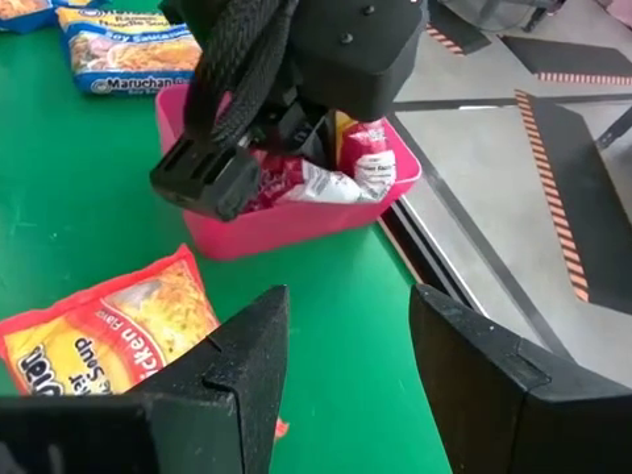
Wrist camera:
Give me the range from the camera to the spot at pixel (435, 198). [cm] 174.3 cm.
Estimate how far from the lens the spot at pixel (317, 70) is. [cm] 19.8 cm.
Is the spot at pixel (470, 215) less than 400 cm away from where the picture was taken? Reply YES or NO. YES.
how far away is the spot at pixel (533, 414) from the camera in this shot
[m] 0.056 m.
